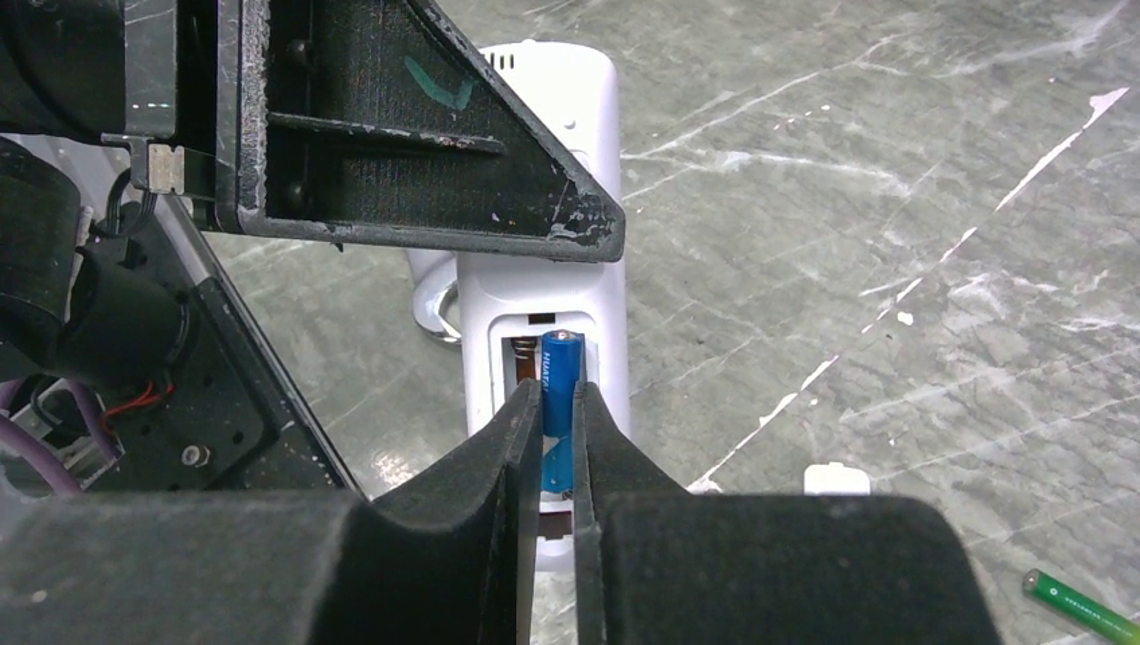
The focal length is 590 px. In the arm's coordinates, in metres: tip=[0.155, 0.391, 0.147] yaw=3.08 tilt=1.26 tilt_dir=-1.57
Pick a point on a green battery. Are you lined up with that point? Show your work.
Green battery: at (1082, 608)
Spot straight below the gripper: (621, 468)
Error right in the image ≈ 0.175 m
Error up in the image ≈ -0.056 m
Image right, in the arm's axes = (cos(yaw), sin(yaw)) = (cos(3.08), sin(3.08)) = (-0.998, 0.062)
Image up, in the arm's axes = (-sin(yaw), cos(yaw)) = (-0.062, -0.998)
Move = error right * image right + error up * image up = 0.175 * (-0.998, 0.062) + (-0.056) * (-0.062, -0.998) = (-0.171, 0.067) m
Target = tip + move = (0.155, 0.391) + (-0.171, 0.067) = (-0.016, 0.458) m
Length of the move = sqrt((-0.171)^2 + 0.067^2) = 0.184 m
Lined up (within 0.02 m)? 0.184 >= 0.02, so no
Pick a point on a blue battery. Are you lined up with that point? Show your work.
Blue battery: at (561, 379)
Spot straight below the gripper: (621, 468)
Error right in the image ≈ 0.002 m
Error up in the image ≈ 0.001 m
Image right, in the arm's axes = (cos(yaw), sin(yaw)) = (cos(3.08), sin(3.08)) = (-0.998, 0.062)
Image up, in the arm's axes = (-sin(yaw), cos(yaw)) = (-0.062, -0.998)
Move = error right * image right + error up * image up = 0.002 * (-0.998, 0.062) + 0.001 * (-0.062, -0.998) = (-0.002, -0.001) m
Target = tip + move = (0.155, 0.391) + (-0.002, -0.001) = (0.153, 0.390) m
Length of the move = sqrt((-0.002)^2 + (-0.001)^2) = 0.002 m
Lined up (within 0.02 m)? 0.002 < 0.02, so yes
